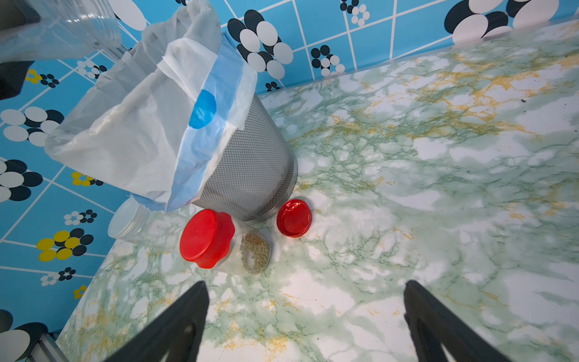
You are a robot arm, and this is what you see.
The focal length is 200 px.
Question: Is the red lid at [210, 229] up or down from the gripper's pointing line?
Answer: down

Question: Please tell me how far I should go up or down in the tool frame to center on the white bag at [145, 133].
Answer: 38 mm up

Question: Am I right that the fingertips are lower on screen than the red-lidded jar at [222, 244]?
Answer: yes

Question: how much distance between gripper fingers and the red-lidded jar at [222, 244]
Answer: 198 mm

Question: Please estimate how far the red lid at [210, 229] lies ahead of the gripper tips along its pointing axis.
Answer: 142 mm

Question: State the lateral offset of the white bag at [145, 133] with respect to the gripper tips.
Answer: 147 mm left

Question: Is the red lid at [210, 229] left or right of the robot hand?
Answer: left

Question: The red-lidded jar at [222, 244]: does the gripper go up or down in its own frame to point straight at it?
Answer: down

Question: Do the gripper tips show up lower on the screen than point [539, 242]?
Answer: yes

